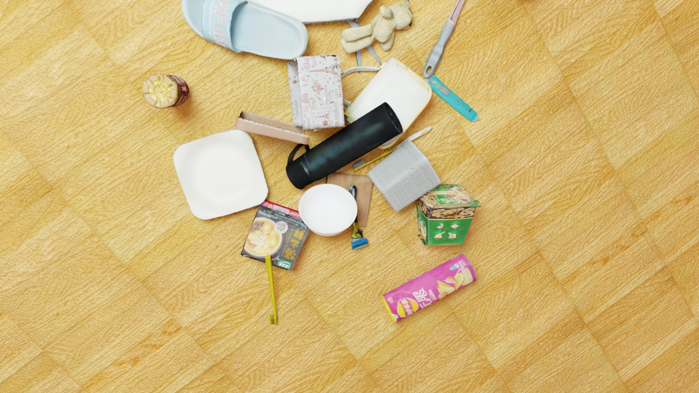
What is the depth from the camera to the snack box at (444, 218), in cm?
107.9
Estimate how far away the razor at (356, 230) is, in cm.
107.2
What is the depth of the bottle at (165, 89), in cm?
90.3
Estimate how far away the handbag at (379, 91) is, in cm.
102.7
